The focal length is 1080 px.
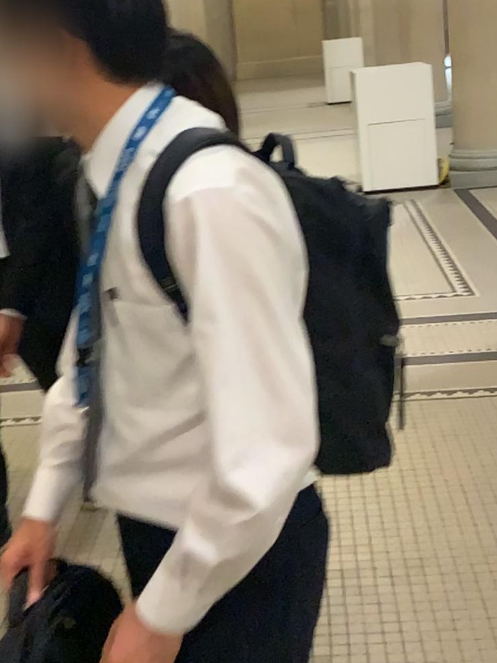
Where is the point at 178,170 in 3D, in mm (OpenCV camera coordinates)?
(-79, -182, 1209)

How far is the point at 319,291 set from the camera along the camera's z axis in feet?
4.53

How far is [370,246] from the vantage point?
1381 millimetres

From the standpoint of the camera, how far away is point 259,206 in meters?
1.20

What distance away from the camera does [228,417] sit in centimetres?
120

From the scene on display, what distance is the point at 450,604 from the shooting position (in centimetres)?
291

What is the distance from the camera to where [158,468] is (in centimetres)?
141

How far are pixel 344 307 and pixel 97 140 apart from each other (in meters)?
0.38

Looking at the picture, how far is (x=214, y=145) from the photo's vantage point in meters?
1.24

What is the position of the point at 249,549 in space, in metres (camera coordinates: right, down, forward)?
(0.00, 0.25, 1.27)

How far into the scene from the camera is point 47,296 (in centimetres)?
316

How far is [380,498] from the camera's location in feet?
11.5

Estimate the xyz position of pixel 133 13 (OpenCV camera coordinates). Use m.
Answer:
(-0.14, -0.38, 1.26)
